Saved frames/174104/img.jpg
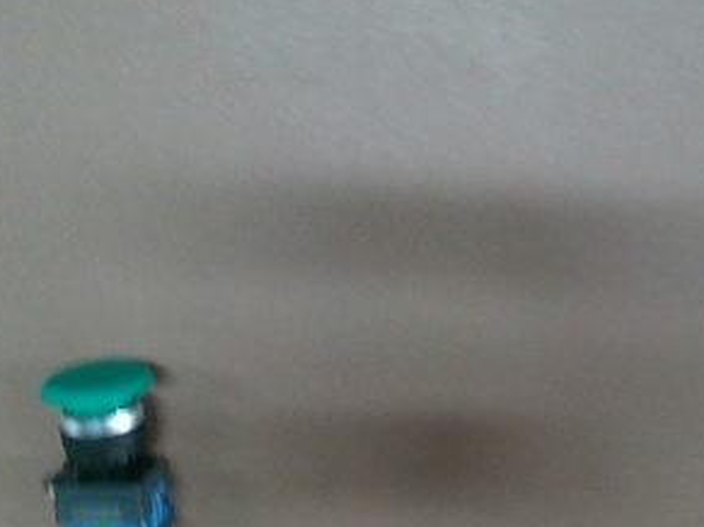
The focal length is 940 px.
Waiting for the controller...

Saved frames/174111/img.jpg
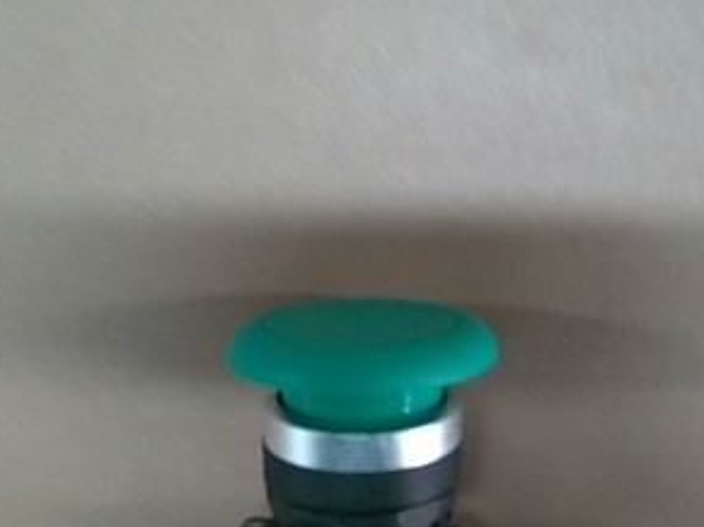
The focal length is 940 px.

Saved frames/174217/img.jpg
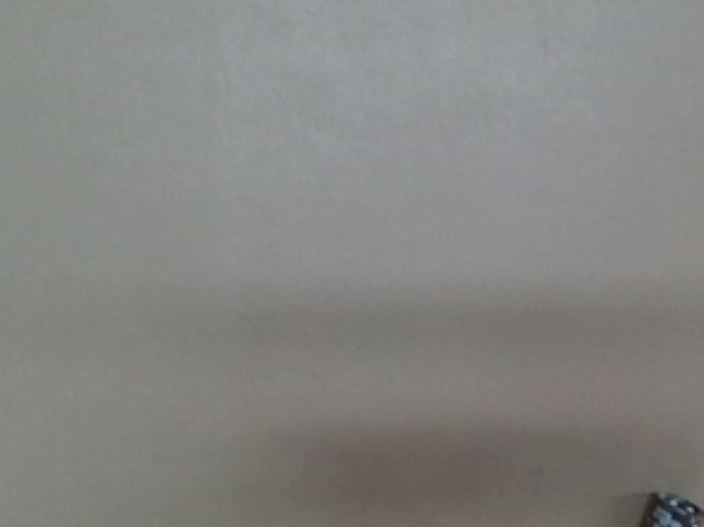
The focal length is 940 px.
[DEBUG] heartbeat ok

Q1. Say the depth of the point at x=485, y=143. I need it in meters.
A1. 0.516

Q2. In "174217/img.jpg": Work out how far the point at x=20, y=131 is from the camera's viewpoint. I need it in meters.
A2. 0.534

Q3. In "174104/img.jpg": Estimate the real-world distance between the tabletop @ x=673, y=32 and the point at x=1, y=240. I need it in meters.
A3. 0.251

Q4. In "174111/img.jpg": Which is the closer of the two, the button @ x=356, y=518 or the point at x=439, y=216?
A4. button @ x=356, y=518

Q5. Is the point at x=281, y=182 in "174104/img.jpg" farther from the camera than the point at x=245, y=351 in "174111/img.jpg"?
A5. yes

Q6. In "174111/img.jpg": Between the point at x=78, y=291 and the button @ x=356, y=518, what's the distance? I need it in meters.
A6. 0.069

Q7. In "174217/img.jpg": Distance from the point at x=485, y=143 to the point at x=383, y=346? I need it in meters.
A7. 0.128

